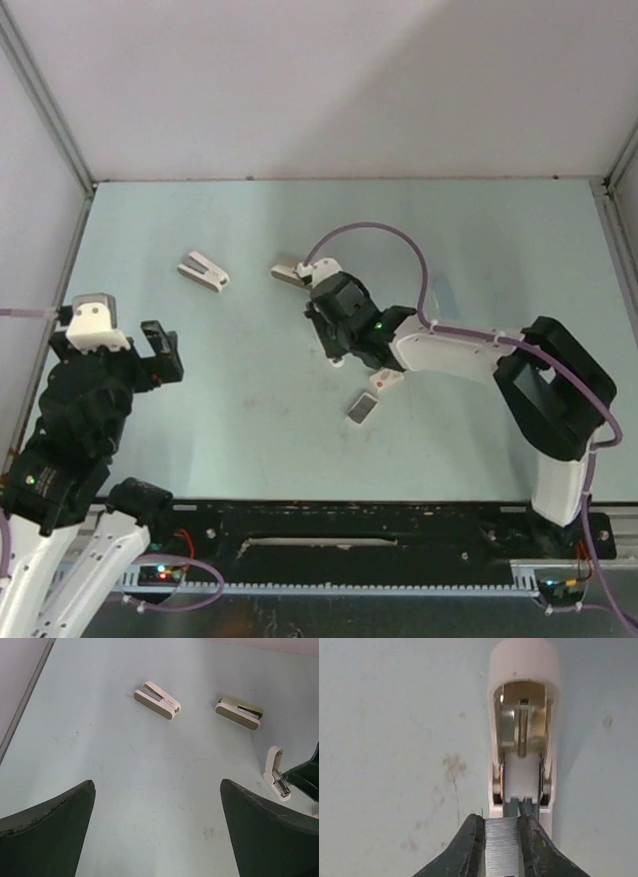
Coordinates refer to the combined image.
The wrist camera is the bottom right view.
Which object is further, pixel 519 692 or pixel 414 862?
pixel 414 862

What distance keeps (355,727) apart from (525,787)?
8.2cm

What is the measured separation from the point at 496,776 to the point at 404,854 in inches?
2.36

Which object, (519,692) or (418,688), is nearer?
(519,692)

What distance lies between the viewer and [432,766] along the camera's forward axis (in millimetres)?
201

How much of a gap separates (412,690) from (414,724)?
0.015m

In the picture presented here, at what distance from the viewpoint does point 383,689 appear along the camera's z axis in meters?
0.201

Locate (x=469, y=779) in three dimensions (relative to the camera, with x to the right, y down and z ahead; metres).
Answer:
(-0.004, 0.010, 0.200)

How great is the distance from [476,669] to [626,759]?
0.077 m

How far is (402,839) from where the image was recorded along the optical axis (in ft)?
0.668

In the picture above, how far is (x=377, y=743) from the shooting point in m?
0.203

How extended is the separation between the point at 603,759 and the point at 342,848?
0.125 metres

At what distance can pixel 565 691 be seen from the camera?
19.5 centimetres

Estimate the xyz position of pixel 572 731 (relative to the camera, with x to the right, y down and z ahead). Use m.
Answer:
(0.042, -0.012, 0.195)

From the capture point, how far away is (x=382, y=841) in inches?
8.05

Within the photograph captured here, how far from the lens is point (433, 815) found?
20.2cm

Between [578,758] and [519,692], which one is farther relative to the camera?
[578,758]

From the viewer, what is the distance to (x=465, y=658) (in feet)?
0.649

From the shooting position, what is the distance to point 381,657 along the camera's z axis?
0.201 metres

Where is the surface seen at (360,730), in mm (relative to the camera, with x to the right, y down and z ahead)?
(-52, -12, 203)
